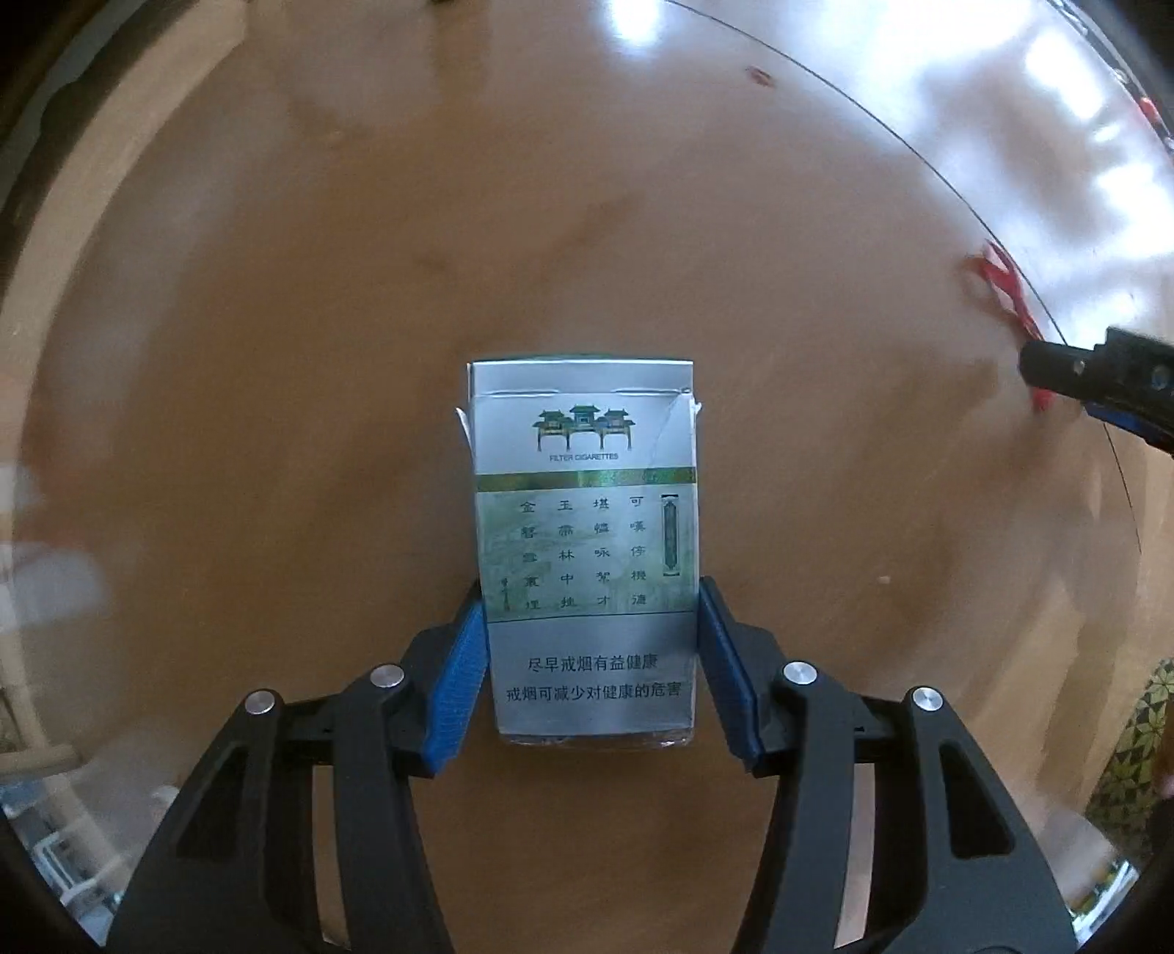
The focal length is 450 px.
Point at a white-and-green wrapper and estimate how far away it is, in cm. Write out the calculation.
Position in the image: (585, 448)
Edge pixels: (478, 547), (697, 546)
Size in the image = sqrt((697 - 478)^2 + (547 - 546)^2) = 219 px
True size ≈ 5.4 cm
Distance from the camera = focal length * true size / size in the image = 450 * 5.4 / 219 = 11.1 cm
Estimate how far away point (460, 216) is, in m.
0.14
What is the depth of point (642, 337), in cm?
13.6
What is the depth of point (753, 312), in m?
0.13
